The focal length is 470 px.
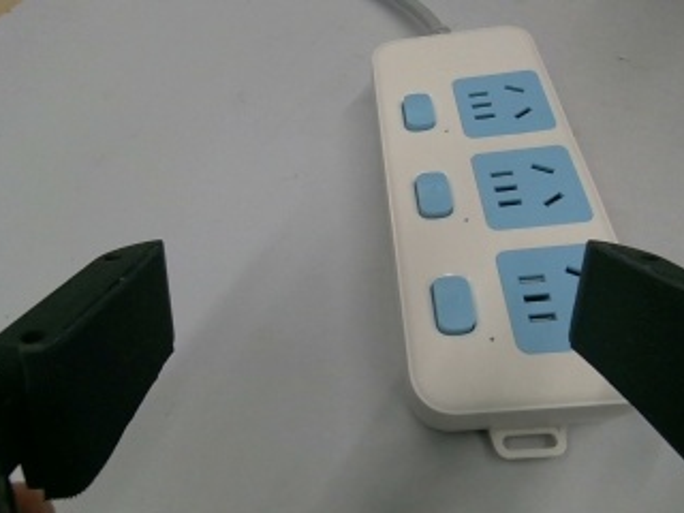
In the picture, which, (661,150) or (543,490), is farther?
(661,150)

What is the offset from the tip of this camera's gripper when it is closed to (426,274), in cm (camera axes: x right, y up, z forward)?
(1.8, -0.4, 3.7)

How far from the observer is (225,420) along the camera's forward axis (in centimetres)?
16.3

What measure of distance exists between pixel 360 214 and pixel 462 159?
5.1 cm

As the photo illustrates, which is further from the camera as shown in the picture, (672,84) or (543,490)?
(672,84)

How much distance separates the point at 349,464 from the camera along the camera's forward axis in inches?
5.94

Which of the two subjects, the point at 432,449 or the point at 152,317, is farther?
the point at 432,449

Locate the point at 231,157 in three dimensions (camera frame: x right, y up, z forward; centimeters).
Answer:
(-5.4, 4.9, 22.6)

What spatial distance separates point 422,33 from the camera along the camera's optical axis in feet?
0.826

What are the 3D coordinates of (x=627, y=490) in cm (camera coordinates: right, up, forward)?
(8.5, -6.9, 13.7)

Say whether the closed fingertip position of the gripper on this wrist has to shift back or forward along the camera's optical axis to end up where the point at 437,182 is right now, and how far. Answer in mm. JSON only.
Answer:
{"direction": "forward", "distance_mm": 51}

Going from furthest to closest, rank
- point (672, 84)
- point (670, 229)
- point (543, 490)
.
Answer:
point (672, 84) → point (670, 229) → point (543, 490)

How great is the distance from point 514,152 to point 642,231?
62 millimetres

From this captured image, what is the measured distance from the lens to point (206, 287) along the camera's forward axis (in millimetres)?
191

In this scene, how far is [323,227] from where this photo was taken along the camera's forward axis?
200 mm

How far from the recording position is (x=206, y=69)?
263mm

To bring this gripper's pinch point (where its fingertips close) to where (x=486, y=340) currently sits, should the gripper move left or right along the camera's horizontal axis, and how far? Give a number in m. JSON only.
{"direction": "right", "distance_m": 0.033}

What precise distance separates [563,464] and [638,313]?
0.084 metres

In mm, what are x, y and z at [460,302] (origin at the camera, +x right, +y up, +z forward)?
(36, -14, 141)

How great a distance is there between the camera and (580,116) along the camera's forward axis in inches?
8.30

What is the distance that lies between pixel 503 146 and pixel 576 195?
3.1cm

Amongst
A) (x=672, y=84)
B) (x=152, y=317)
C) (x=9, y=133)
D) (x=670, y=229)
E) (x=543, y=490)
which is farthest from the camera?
(x=9, y=133)

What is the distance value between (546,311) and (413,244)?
45 millimetres

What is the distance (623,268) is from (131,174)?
0.216 metres

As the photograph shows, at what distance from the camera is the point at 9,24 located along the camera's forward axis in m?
0.314

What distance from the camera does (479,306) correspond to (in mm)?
141

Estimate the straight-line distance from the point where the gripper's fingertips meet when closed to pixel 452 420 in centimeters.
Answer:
5.5
